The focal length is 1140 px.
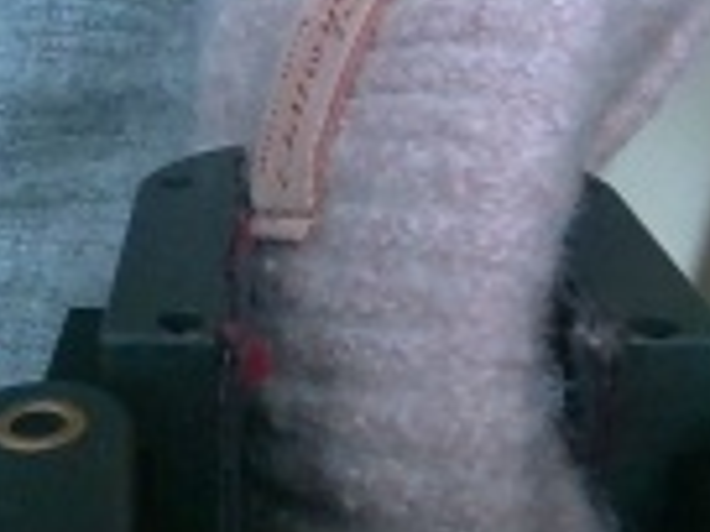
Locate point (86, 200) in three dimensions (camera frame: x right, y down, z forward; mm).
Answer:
(-30, -7, 122)

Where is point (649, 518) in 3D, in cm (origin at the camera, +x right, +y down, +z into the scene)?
(2.0, 1.7, 8.1)

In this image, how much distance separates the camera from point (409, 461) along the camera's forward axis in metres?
0.083

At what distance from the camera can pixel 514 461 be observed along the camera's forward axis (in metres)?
0.082

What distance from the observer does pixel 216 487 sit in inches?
2.97

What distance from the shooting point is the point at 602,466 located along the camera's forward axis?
8.0 cm

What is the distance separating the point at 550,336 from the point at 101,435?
1.35 inches

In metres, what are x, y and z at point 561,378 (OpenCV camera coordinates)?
(0.015, 0.008, 0.085)

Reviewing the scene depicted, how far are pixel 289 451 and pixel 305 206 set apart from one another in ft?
0.063

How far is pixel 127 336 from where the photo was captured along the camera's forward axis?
0.074 m

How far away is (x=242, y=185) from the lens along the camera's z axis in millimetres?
96

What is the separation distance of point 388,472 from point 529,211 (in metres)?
0.022

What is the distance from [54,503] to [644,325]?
0.041m

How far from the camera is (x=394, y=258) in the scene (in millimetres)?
86

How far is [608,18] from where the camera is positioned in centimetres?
8.6

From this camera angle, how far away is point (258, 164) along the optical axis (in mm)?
94
